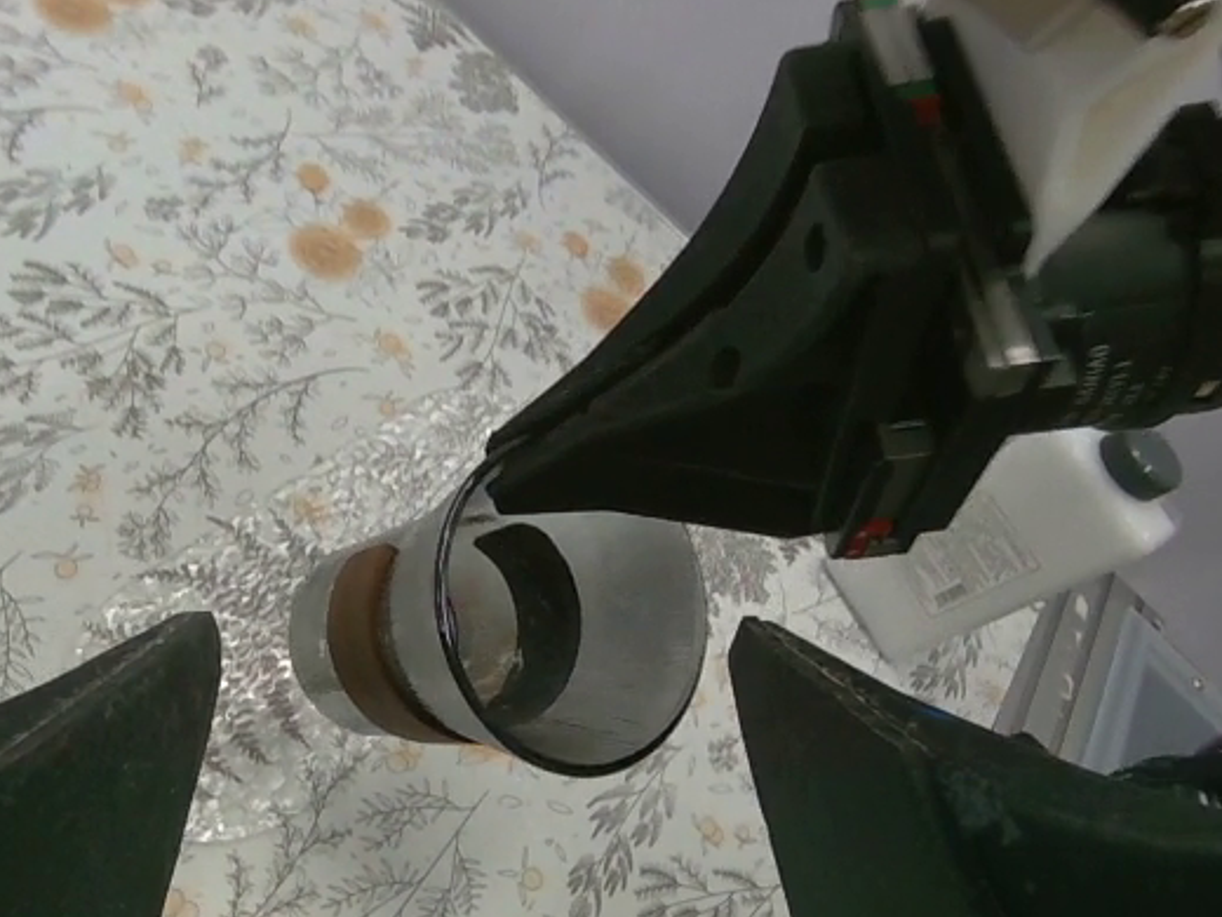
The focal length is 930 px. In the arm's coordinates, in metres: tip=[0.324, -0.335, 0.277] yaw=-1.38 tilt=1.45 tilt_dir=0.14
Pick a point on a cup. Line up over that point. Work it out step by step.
Cup: at (504, 636)
Going straight down, the gripper lands at: (211, 900)
Offset right in the picture ≈ 0.051 m
Offset up in the picture ≈ 0.053 m
Picture right, in the arm's axes = (cos(yaw), sin(yaw)) = (cos(-1.38), sin(-1.38)) = (0.190, -0.982)
Picture up, in the arm's axes = (-sin(yaw), cos(yaw)) = (0.982, 0.190)
Move = offset right × picture right + offset up × picture up = 0.051 × (0.190, -0.982) + 0.053 × (0.982, 0.190) = (0.062, -0.040) m
Goal = tip + move = (0.324, -0.335) + (0.062, -0.040) = (0.386, -0.375) m
Length of the move = √(0.062² + (-0.040)²) = 0.074 m
Lined up before moving (within 0.02 m)? 0.074 ≥ 0.02, so no
